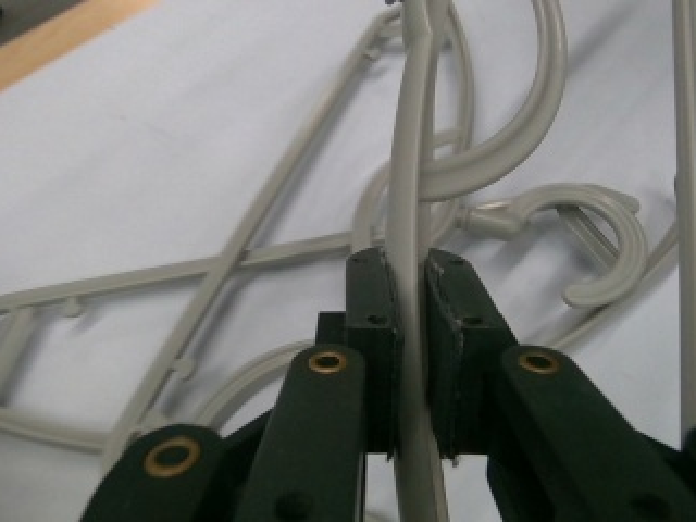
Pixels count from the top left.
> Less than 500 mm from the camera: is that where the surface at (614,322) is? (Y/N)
Y.
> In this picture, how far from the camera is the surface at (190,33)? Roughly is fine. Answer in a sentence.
I'd say 362 mm.
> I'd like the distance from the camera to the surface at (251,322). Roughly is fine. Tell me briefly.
235 mm, roughly.
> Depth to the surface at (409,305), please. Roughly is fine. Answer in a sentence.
Its depth is about 81 mm.
